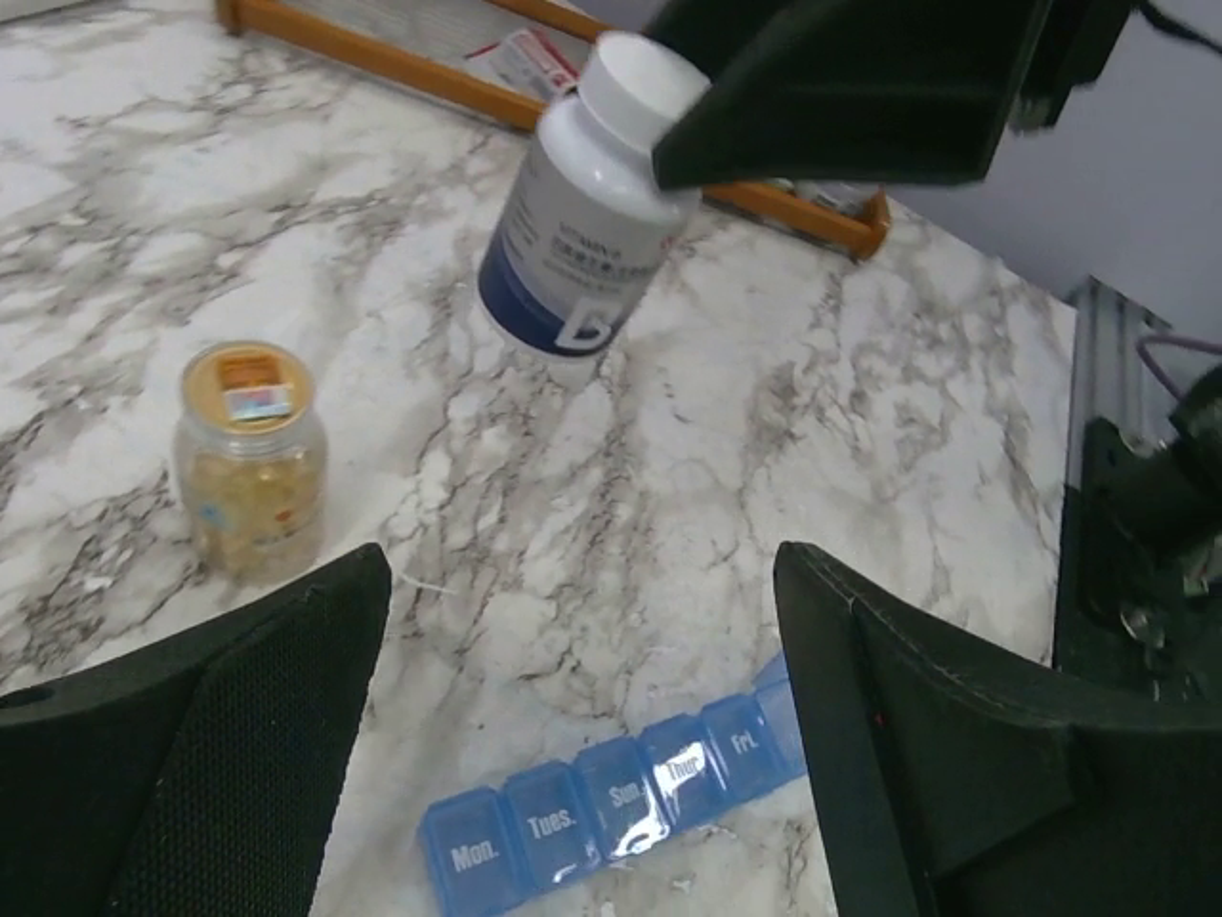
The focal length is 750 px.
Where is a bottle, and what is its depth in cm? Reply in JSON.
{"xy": [587, 230], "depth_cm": 20.2}
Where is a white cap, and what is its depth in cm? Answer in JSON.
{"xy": [638, 86], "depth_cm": 18.5}
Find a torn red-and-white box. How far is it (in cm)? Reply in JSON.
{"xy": [524, 62], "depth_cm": 53.2}
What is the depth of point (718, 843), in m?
0.298
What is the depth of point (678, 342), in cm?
46.6
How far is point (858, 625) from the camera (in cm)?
10.2
